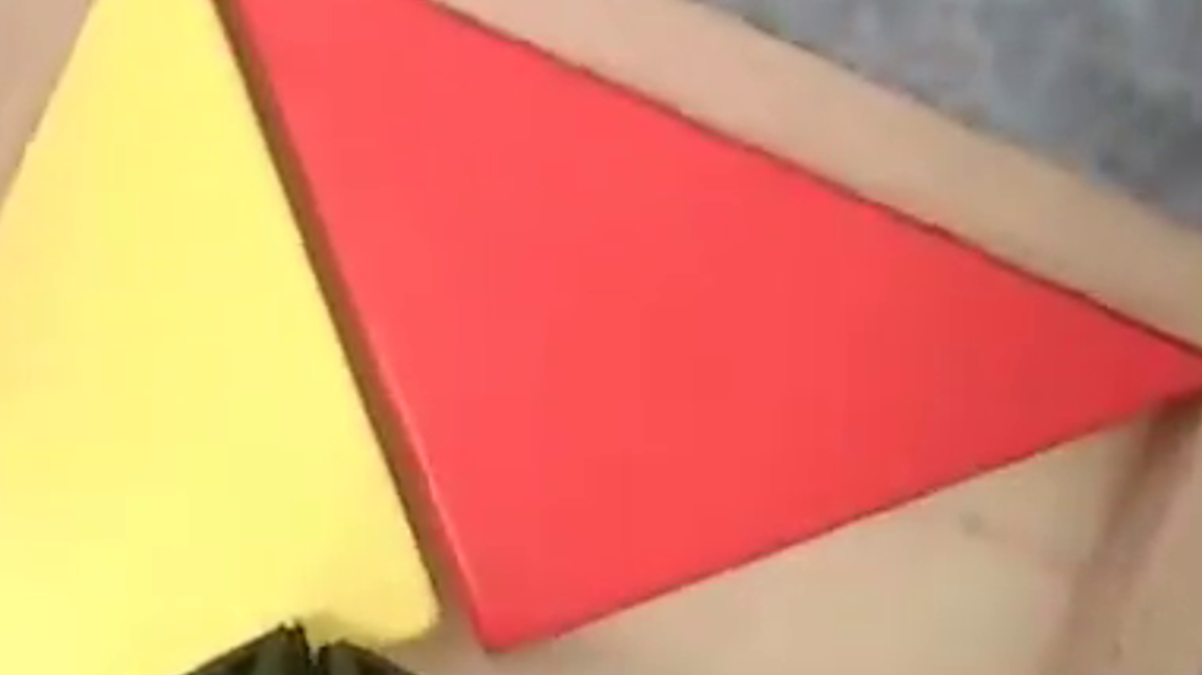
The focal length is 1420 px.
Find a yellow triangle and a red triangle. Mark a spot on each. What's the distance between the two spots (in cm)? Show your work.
Yellow triangle: at (80, 449), depth ≈ 12.2 cm
Red triangle: at (635, 332), depth ≈ 12.2 cm
Gap in the image plane ≈ 4.9 cm
Depth gap = 12.2 − 12.2 = 0.0 cm
Straight-line distance = √(gap in the image plane² + depth gap²) = √(4.9² + 0.0²) = 4.9 cm
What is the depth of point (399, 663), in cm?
12.9
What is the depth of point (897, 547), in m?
0.129
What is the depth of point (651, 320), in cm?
12.2
